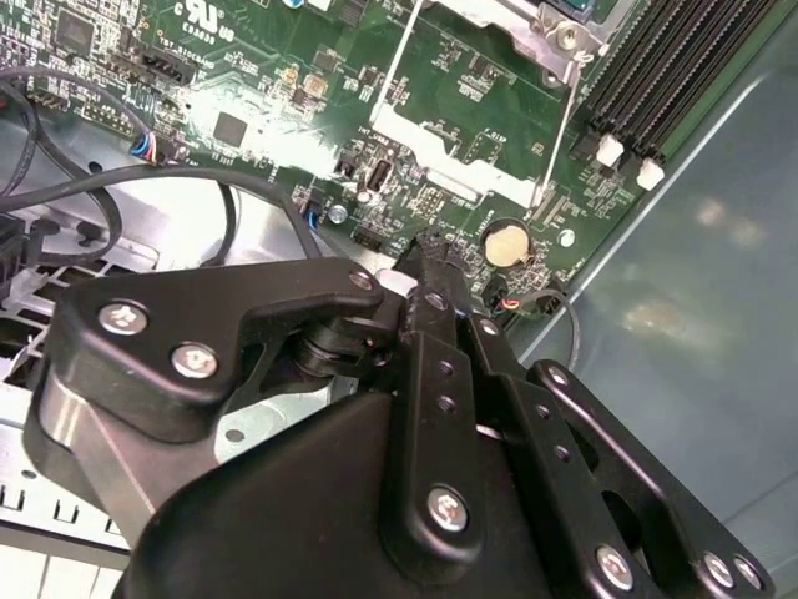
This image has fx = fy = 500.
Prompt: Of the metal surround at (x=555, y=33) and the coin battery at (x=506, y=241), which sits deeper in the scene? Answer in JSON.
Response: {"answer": "coin battery"}

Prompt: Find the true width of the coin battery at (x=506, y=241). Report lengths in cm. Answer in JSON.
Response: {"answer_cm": 2.0}

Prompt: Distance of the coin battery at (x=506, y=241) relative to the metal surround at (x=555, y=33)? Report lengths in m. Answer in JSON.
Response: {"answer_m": 0.081}

